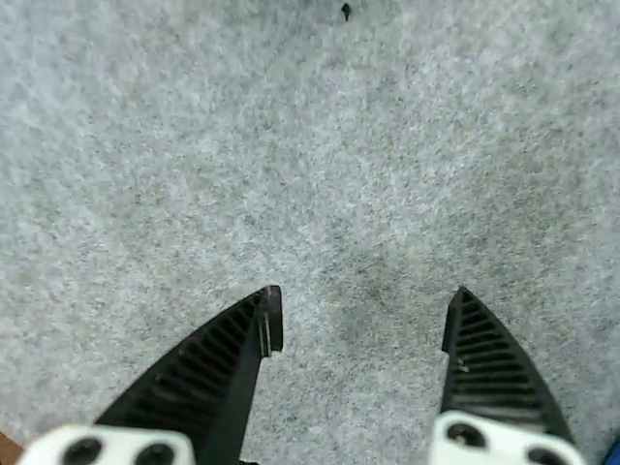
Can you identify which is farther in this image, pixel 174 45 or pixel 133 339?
pixel 133 339

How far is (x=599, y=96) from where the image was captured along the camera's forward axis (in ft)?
0.564

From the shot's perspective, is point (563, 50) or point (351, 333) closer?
point (563, 50)

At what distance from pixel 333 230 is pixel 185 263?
0.218ft

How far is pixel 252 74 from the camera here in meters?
0.169

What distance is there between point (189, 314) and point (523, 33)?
0.177m

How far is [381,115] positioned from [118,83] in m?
0.102

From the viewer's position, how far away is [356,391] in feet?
0.710

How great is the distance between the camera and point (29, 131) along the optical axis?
17.5 centimetres

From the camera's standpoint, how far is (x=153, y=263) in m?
0.193

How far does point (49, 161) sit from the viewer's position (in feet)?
0.586

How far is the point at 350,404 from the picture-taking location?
0.718 ft

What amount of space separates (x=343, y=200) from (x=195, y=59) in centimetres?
8.0

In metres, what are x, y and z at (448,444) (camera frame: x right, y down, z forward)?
(0.025, 0.037, 0.075)

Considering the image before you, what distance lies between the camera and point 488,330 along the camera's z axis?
0.105m

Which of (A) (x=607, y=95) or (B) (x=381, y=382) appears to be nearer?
(A) (x=607, y=95)

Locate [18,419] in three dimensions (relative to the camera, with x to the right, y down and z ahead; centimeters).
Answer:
(-13.6, 9.4, 21.4)

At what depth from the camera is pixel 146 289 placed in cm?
19.7

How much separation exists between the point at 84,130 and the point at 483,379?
164mm

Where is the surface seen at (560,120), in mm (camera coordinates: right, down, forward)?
(104, -42, 176)

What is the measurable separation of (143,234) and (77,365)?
0.245ft
